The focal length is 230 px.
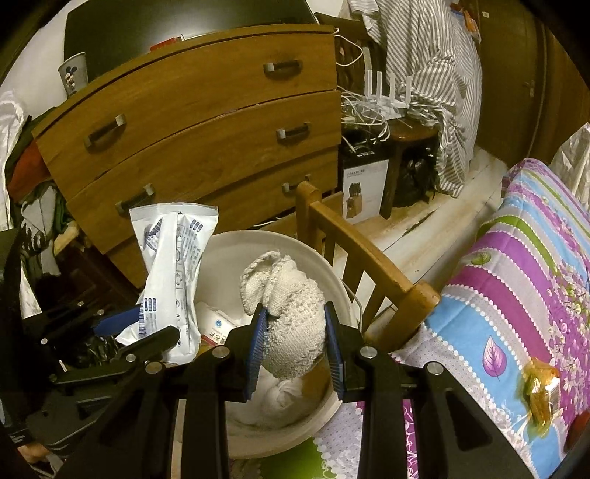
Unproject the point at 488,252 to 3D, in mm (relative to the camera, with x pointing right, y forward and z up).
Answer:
(297, 254, 0)

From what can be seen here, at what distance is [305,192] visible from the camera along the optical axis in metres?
0.310

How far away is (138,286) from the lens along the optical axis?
1.884 ft

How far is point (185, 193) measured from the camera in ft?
1.622

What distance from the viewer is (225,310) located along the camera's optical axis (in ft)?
1.082

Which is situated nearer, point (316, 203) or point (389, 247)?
point (316, 203)

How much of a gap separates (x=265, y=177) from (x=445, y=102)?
924 mm

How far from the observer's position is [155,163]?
1.323ft

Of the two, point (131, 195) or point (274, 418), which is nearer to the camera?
point (274, 418)

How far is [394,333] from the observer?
231 millimetres

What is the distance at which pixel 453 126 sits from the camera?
0.769m

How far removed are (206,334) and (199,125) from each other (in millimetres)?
421

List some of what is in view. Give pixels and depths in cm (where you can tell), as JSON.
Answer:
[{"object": "cartoon-printed cup", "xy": [73, 74]}, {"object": "balled-up cream knitted cloth", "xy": [291, 313], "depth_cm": 10.5}, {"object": "striped bedspread", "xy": [516, 276]}, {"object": "striped shirt", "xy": [435, 74]}, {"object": "wooden rail", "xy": [365, 254], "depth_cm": 25.4}, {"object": "wooden dresser", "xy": [207, 122], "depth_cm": 41.3}]

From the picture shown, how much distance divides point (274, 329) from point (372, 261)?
0.581 ft

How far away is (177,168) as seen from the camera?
0.443 m

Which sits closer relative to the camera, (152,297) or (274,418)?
(152,297)

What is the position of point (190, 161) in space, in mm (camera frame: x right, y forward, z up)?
(-240, 451, 208)

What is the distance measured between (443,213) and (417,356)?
107.9 centimetres
